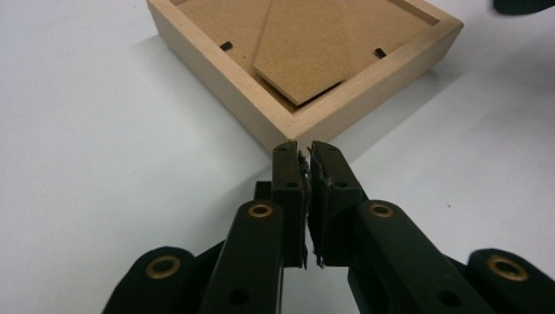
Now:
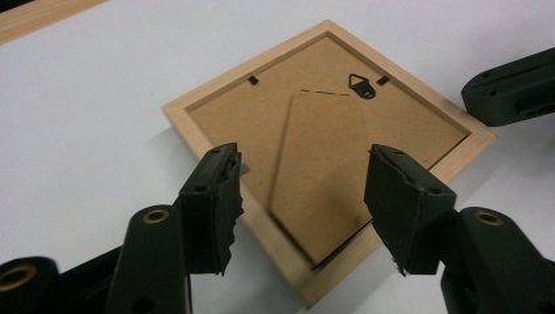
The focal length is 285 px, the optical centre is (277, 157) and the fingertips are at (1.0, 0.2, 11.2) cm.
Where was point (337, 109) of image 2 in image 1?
[316, 2]
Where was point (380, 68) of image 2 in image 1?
out of view
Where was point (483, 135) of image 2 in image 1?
[450, 23]
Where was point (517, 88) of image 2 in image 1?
out of view
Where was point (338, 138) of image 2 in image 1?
[317, 21]
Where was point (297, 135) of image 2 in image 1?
[279, 18]
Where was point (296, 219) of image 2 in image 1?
[277, 72]
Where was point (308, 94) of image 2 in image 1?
out of view
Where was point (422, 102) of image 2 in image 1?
[396, 2]
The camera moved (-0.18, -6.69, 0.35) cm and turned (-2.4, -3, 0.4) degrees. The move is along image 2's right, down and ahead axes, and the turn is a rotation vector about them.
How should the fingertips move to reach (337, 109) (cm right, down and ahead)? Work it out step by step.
Match in image 1: (316, 2)
Lens distortion: small
Without the rotation = (316, 2) rotated by (2.4, 3, -0.4) degrees = (331, -16)
Disparity in y = -16 - 109 = -125 px
Pixels from centre = -16 - 157 = -173 px
Depth = (focal length × move down - pixels from centre × move ahead) / disparity = (285 × (-6.69) - (-173) × 0.35) / (-125) = (-1906.65 - (-60.55)) / (-125) = -1846.1 / (-125) = 14.8 cm
Right of the camera = (x - centre x) × depth / focal length = (337 - 277) × 14.8 / 285 = 3.1 cm
Down from the camera = (y - centre y) × depth / focal length = (109 - 157) × 14.8 / 285 = -2.5 cm
Offset = (right, down, depth) - fingertips = (3.1, -2.5, 14.8) - (1.0, 0.2, 11.2) = (2.1, -2.7, 3.6) cm
Is that point where the fingertips would close? no
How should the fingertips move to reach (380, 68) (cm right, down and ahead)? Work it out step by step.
Match in image 1: out of view, so can't triangulate
Depth by eye ≈ 16.1 cm
Right of the camera = (x - centre x) × depth / focal length = (380 - 277) × 16.1 / 285 = 5.8 cm
Down from the camera = (y - centre y) × depth / focal length = (68 - 157) × 16.1 / 285 = -5.0 cm
Offset = (right, down, depth) - fingertips = (5.8, -5.0, 16.1) - (1.0, 0.2, 11.2) = (4.8, -5.2, 4.9) cm
Is that point where the fingertips would close? no
